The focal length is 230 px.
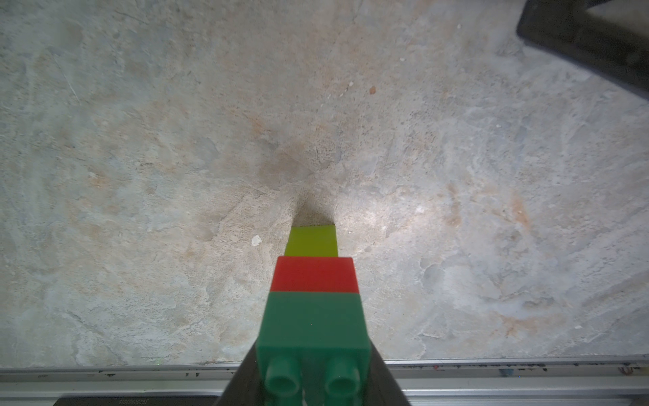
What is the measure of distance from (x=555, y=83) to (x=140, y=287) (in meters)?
0.29

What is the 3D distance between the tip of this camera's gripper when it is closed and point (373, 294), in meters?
0.09

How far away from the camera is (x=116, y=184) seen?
146 mm

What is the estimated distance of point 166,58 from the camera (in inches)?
4.58

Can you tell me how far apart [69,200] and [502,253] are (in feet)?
0.97

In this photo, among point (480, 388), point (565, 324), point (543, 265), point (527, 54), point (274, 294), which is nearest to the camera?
point (274, 294)

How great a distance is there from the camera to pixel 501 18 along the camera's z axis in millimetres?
105

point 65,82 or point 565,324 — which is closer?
point 65,82

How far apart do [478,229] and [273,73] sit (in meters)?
0.15

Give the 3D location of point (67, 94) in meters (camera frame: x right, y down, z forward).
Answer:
(-0.137, -0.062, 0.125)

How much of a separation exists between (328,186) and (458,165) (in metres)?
0.08

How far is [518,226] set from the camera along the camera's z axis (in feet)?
0.49

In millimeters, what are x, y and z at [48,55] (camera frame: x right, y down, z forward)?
(-138, -77, 118)

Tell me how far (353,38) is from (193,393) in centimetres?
31.4

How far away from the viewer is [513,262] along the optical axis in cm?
16.0

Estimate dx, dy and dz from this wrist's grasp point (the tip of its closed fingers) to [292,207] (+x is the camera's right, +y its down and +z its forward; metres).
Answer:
(-0.016, -0.054, 0.053)

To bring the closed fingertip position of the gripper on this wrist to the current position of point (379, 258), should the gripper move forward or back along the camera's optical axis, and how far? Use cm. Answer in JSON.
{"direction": "forward", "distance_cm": 6.8}

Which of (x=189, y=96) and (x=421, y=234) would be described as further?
(x=421, y=234)

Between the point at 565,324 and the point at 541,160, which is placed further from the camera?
the point at 565,324

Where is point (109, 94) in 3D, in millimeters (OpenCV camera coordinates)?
(-113, -61, 124)

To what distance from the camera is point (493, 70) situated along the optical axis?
0.11m

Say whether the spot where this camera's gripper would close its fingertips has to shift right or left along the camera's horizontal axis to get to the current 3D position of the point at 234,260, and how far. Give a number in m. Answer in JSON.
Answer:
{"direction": "left", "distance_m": 0.060}

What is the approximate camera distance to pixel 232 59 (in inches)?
4.56

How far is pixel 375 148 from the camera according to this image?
0.13m

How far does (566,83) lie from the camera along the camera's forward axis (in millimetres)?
115

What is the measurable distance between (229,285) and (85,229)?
0.347 ft

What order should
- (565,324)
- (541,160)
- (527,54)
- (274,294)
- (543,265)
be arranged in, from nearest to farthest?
(274,294), (527,54), (541,160), (543,265), (565,324)
